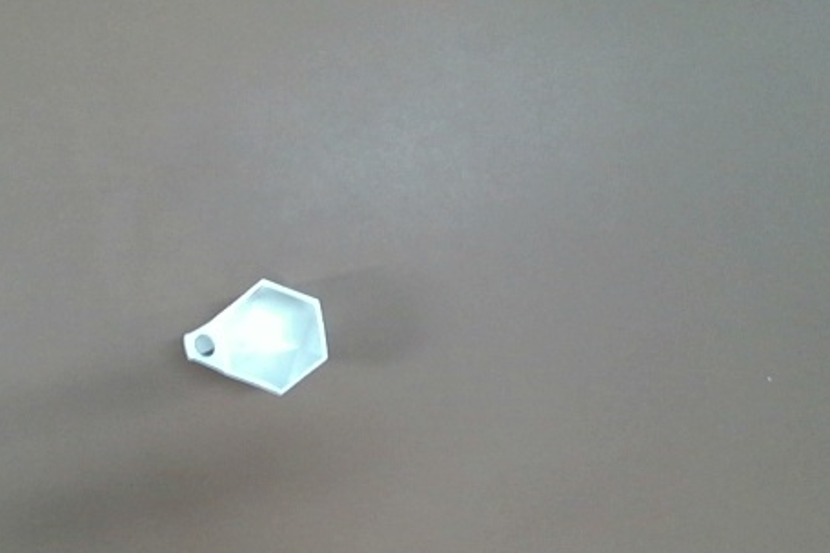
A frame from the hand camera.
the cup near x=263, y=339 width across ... 10.8 centimeters.
